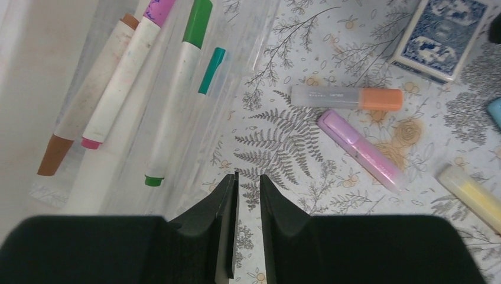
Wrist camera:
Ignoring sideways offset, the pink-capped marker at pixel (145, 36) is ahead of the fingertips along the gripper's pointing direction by 3 in.
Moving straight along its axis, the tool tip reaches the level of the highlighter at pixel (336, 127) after 4 in.
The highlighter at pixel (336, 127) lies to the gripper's right.
